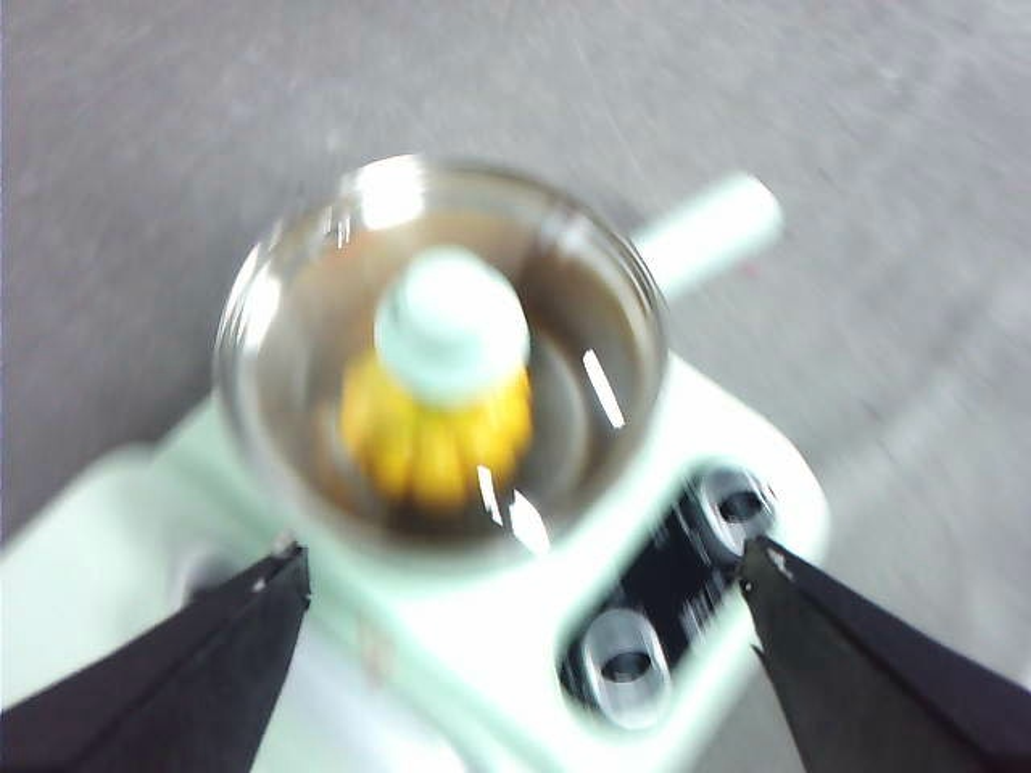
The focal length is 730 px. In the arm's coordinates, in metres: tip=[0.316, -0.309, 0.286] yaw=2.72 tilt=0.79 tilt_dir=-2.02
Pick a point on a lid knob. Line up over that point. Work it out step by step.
Lid knob: at (453, 322)
Going straight down, the gripper lands at: (521, 656)
Offset right in the picture ≈ -0.021 m
Offset up in the picture ≈ 0.084 m
Picture right, in the arm's axes = (cos(yaw), sin(yaw)) = (cos(2.72), sin(2.72)) = (-0.912, 0.409)
Picture up, in the arm's axes = (-sin(yaw), cos(yaw)) = (-0.409, -0.912)
Move = offset right · picture right + offset up · picture up = -0.021 · (-0.912, 0.409) + 0.084 · (-0.409, -0.912) = (-0.015, -0.085) m
New position = tip + move = (0.316, -0.309) + (-0.015, -0.085) = (0.301, -0.394) m
Distance to move = √((-0.015)² + (-0.085)²) = 0.086 m
Already lined up (within 0.02 m)? 0.086 ≥ 0.02, so no
